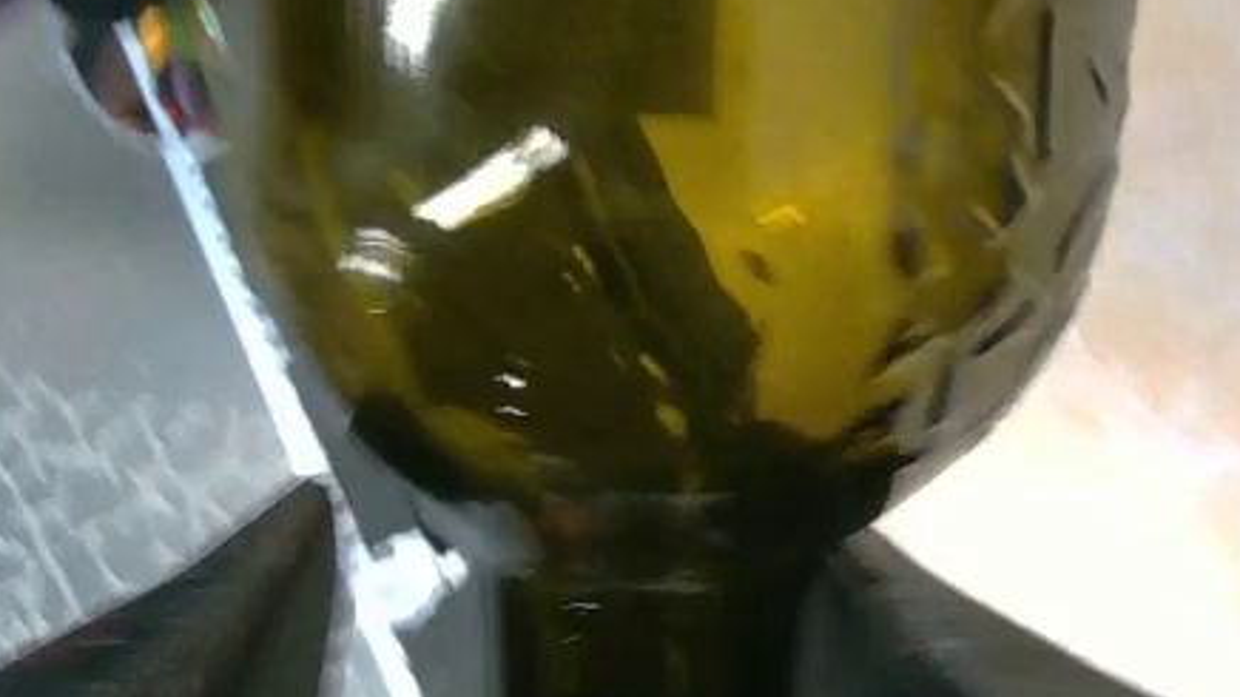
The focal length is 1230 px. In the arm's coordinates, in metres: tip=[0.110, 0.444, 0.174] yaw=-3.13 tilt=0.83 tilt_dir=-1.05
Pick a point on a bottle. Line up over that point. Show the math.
Bottle: at (678, 4)
Going straight down, the gripper lands at: (885, 315)
Gap right in the image ≈ 0.035 m (measured parallel to the ground, though from here the point appears left of the landing spot)
Gap up in the image ≈ 0.053 m
Image right, in the arm's axes = (cos(yaw), sin(yaw)) = (cos(-3.13), sin(-3.13)) = (-1.000, -0.012)
Image up, in the arm's axes = (-sin(yaw), cos(yaw)) = (0.012, -1.000)
Move = gap right · image right + gap up · image up = 0.035 · (-1.000, -0.012) + 0.053 · (0.012, -1.000) = (-0.034, -0.053) m
Goal = tip + move = (0.110, 0.444) + (-0.034, -0.053) = (0.076, 0.391) m
Distance to move = √((-0.034)² + (-0.053)²) = 0.063 m
Already lined up (within 0.02 m)? 0.063 ≥ 0.02, so no
